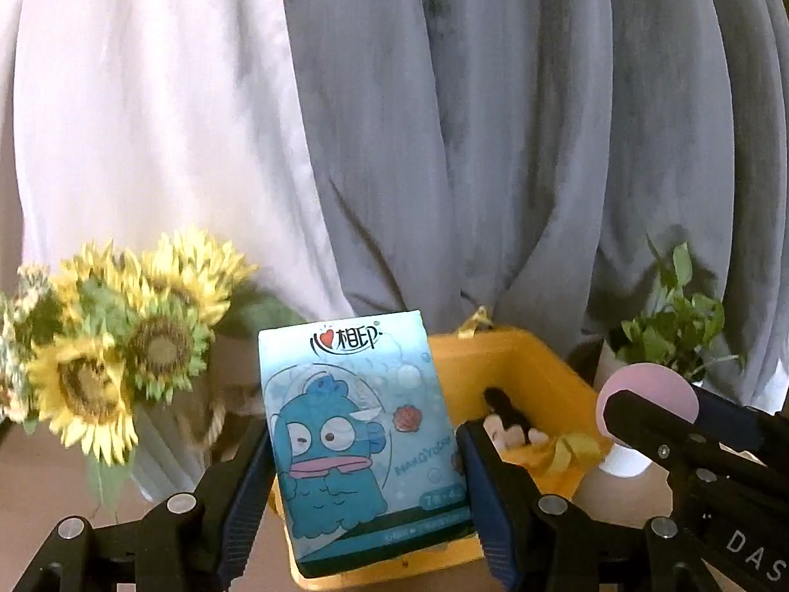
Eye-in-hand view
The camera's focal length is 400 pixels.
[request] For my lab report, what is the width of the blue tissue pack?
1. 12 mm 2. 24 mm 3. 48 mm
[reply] 3. 48 mm
